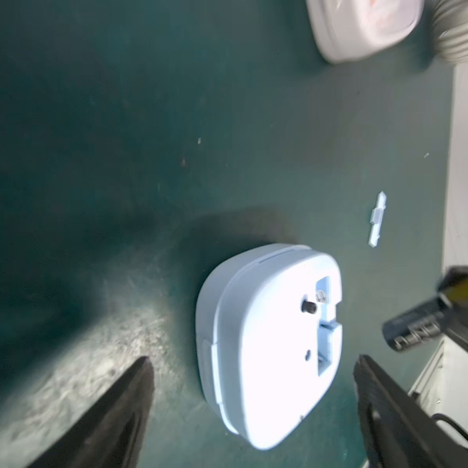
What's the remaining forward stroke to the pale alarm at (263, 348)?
2.3 centimeters.
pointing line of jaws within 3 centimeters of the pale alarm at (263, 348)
Yes.
